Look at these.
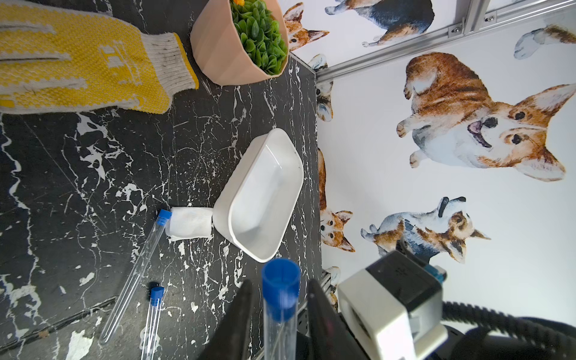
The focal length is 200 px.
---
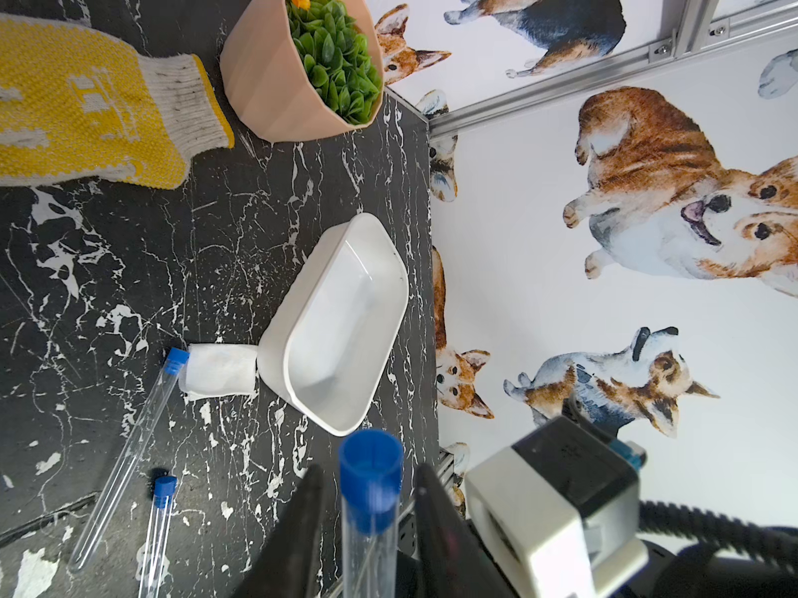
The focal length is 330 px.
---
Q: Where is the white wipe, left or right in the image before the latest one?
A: Left
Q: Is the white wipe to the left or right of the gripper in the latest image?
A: Left
